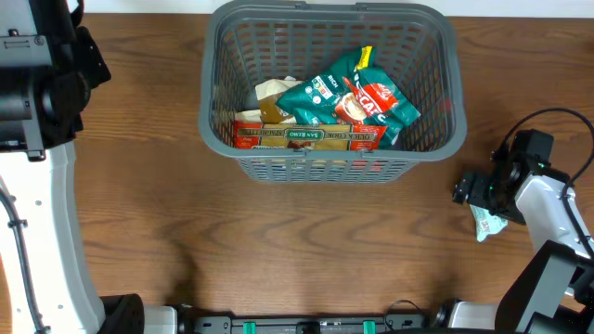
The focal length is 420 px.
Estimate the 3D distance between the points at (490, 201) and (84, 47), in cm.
69.4
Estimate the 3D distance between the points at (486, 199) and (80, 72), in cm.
69.3
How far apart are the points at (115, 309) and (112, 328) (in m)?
0.032
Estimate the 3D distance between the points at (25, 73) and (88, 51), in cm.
20.5
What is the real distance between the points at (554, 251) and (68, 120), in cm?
48.5
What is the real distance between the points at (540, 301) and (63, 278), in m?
0.462
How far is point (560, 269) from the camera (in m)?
0.437
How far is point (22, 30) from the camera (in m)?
0.353
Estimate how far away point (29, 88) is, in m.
0.319
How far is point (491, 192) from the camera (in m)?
0.756
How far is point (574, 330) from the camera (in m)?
0.443
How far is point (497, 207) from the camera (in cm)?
76.8
